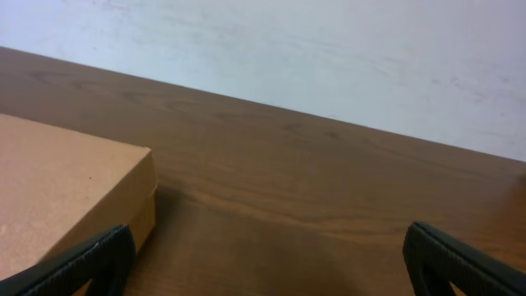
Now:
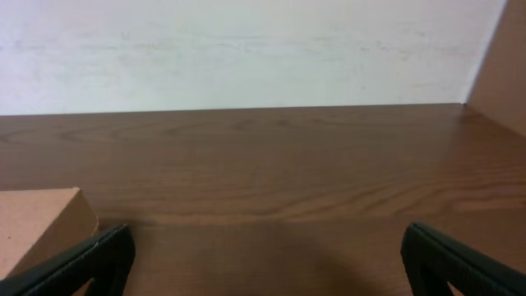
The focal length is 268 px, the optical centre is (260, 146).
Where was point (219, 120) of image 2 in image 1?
[270, 116]
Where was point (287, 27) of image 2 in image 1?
[362, 42]
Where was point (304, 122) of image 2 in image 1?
[354, 139]
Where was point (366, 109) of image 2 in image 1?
[419, 143]
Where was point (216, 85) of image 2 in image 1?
[276, 82]
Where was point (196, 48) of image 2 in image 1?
[268, 42]
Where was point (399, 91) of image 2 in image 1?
[460, 133]
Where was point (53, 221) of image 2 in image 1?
[127, 174]
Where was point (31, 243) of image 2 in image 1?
[108, 189]
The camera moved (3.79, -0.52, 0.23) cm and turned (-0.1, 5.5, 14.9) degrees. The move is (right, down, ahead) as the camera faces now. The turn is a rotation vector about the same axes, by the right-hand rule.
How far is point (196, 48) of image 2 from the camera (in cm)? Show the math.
Same point in image 1: (268, 42)
Lens distortion: small
With the camera's turn undone = (268, 42) rotated by (0.1, -5.5, -14.9) degrees = (215, 46)
Disparity in x = 215 − 196 = 19 px
Pixels from centre = 215 − 260 = -45 px
Depth = (focal length × move right − pixels from centre × move ahead) ÷ disparity = (268 × 3.79 − (-45) × 0.23) ÷ 19 = (1015.72 − (-10.35)) ÷ 19 = 1026.07 ÷ 19 = 54.0 cm
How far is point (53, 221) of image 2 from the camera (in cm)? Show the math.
Same point in image 1: (127, 174)
Lens distortion: small
With the camera's turn undone = (127, 174) rotated by (0.1, -5.5, -14.9) degrees = (106, 213)
Disparity in x = 106 − 53 = 53 px
Pixels from centre = 106 − 260 = -154 px
Depth = (focal length × move right − pixels from centre × move ahead) ÷ disparity = (268 × 3.79 − (-154) × 0.23) ÷ 53 = (1015.72 − (-35.42)) ÷ 53 = 1051.14 ÷ 53 = 19.8 cm
